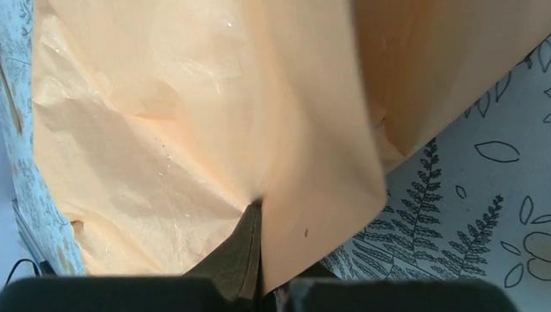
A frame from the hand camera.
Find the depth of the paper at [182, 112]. Approx. 18.3 cm
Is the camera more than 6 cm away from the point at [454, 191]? Yes
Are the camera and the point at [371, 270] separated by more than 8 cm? Yes
